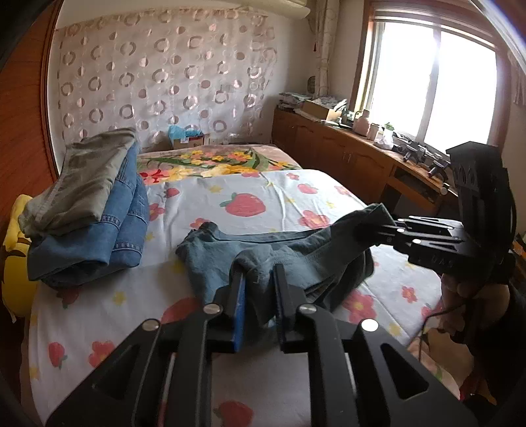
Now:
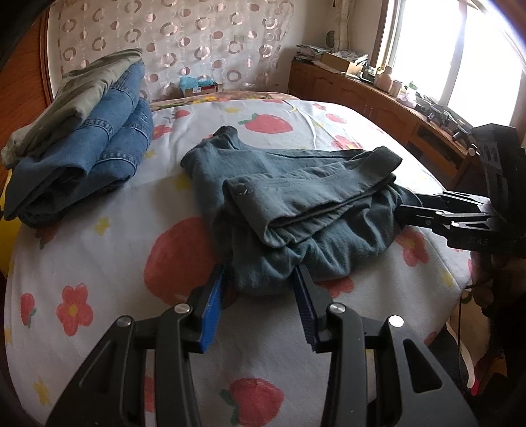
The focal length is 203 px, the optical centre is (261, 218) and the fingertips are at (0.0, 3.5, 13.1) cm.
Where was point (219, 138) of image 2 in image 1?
[204, 233]
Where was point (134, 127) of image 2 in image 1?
[135, 215]
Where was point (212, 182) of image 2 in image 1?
[201, 274]
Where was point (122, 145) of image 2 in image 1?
[129, 235]
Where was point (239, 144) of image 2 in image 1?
[219, 235]
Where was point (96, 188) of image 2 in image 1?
[113, 271]
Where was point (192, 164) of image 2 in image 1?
[184, 256]
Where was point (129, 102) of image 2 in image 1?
[129, 194]
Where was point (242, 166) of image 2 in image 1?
[221, 258]
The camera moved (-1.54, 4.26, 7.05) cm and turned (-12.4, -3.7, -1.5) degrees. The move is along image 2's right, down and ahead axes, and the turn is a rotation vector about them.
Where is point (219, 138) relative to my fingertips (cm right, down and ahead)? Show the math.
In image 1: (204, 233)
Lens distortion: too large to triangulate
Depth ~ 19.2 cm
Right of the camera ~ -4.3 cm
Down from the camera ~ -8.2 cm
From the fingertips = (right, down, depth) - fingertips = (-4.3, -8.2, 19.2) - (0.0, 3.5, 13.1) = (-4.3, -11.7, 6.1) cm
Between the fingers? no
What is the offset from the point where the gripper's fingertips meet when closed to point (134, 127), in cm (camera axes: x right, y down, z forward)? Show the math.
In image 1: (135, 215)
Lens distortion: too large to triangulate
Depth ~ 18.9 cm
Right of the camera ~ -15.2 cm
Down from the camera ~ -10.9 cm
From the fingertips = (right, down, depth) - fingertips = (-15.2, -10.9, 18.9) - (0.0, 3.5, 13.1) = (-15.2, -14.4, 5.8) cm
Between the fingers? no
